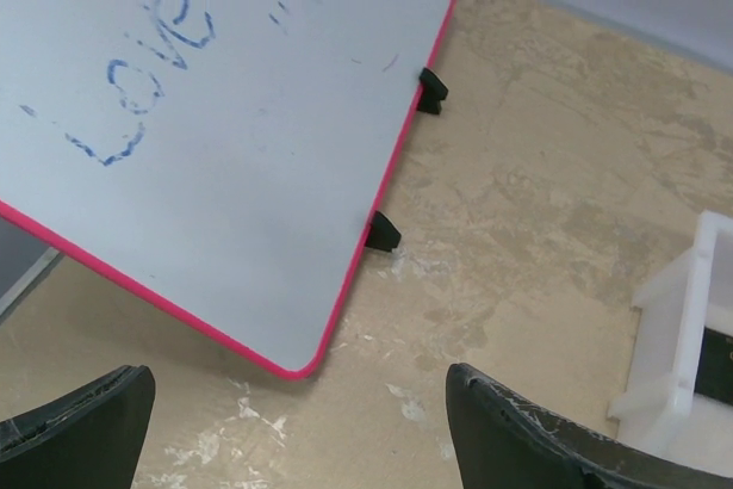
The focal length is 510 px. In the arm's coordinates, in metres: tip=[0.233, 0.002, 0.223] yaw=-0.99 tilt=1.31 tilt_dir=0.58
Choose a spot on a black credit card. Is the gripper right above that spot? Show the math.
Black credit card: at (731, 381)
Spot straight below the gripper: (302, 476)
Gap right in the picture ≈ 0.298 m
Gap up in the picture ≈ 0.060 m
Picture right, in the arm's axes = (cos(yaw), sin(yaw)) = (cos(-0.99), sin(-0.99)) = (0.549, -0.836)
Picture up, in the arm's axes = (-sin(yaw), cos(yaw)) = (0.836, 0.549)
Move = gap right × picture right + gap up × picture up = 0.298 × (0.549, -0.836) + 0.060 × (0.836, 0.549) = (0.214, -0.216) m
New position = tip + move = (0.233, 0.002) + (0.214, -0.216) = (0.447, -0.214) m
Distance to move = √(0.214² + (-0.216)²) = 0.304 m
Lined up (within 0.02 m)? 0.304 ≥ 0.02, so no
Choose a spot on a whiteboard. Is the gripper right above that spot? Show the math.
Whiteboard: at (173, 131)
Spot straight below the gripper: (302, 476)
Gap right in the picture ≈ -0.073 m
Gap up in the picture ≈ 0.159 m
Picture right, in the arm's axes = (cos(yaw), sin(yaw)) = (cos(-0.99), sin(-0.99)) = (0.549, -0.836)
Picture up, in the arm's axes = (-sin(yaw), cos(yaw)) = (0.836, 0.549)
Move = gap right × picture right + gap up × picture up = -0.073 × (0.549, -0.836) + 0.159 × (0.836, 0.549) = (0.093, 0.148) m
New position = tip + move = (0.233, 0.002) + (0.093, 0.148) = (0.326, 0.150) m
Distance to move = √(0.093² + 0.148²) = 0.175 m
Lined up (within 0.02 m)? 0.175 ≥ 0.02, so no
